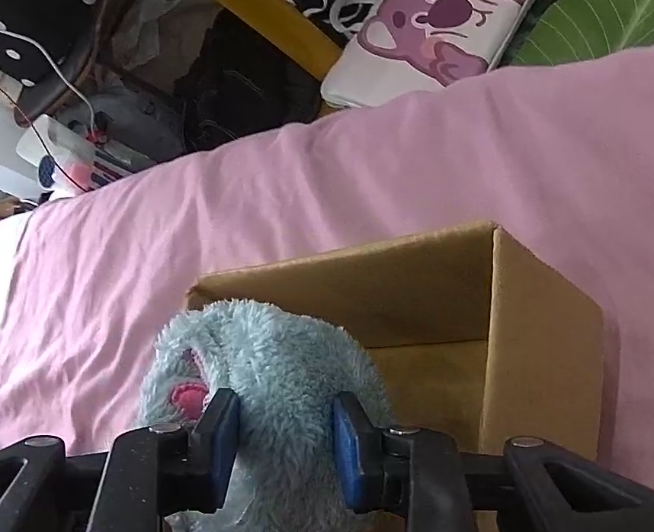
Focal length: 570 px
(1) Where in the image do you see the cardboard box, and how far from the camera (in cm)? Write N/A for anything that's not in the picture.
Solution: column 434, row 283, 19.2 centimetres
(2) In this picture, how far from the camera is pixel column 479, row 231? In cm, please.
Solution: 15.6
